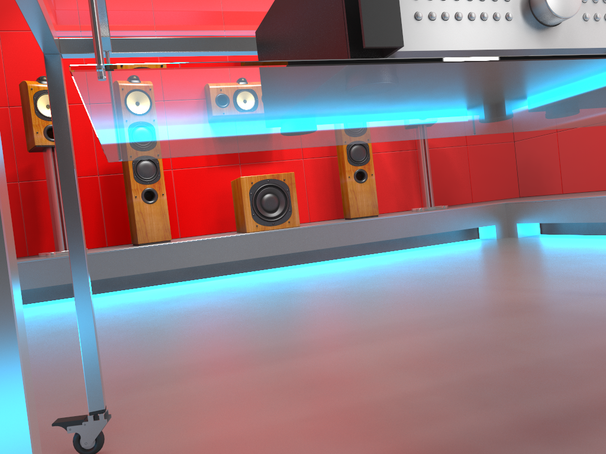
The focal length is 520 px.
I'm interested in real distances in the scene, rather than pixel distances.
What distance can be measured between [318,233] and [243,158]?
102cm

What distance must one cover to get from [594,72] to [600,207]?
2.76m

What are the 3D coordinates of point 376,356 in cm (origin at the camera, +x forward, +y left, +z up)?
(123, -17, -30)

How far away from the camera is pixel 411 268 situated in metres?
2.70

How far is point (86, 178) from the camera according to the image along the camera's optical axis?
3618 millimetres

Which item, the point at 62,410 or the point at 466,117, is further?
the point at 62,410

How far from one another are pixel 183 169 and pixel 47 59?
3.03 metres

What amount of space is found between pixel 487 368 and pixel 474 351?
122mm

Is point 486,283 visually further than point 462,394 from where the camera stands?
Yes

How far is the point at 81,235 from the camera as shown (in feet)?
2.76

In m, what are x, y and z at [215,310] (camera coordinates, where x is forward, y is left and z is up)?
(2.09, 0.35, -0.33)

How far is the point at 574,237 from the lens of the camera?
3.28 meters

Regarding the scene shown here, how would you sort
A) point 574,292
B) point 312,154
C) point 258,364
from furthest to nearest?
point 312,154
point 574,292
point 258,364

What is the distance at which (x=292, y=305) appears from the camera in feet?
6.61

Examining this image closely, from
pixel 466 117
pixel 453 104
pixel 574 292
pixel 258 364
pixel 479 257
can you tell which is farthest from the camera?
pixel 479 257

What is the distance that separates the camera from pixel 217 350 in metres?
1.45

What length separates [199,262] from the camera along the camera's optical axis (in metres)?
3.07

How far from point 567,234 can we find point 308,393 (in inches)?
118

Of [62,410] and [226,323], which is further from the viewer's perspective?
[226,323]

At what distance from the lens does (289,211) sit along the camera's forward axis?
3642 mm

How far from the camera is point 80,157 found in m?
3.61

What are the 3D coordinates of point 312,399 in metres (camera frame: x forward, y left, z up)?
(1.00, -0.02, -0.33)

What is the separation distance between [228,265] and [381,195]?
1.56 meters
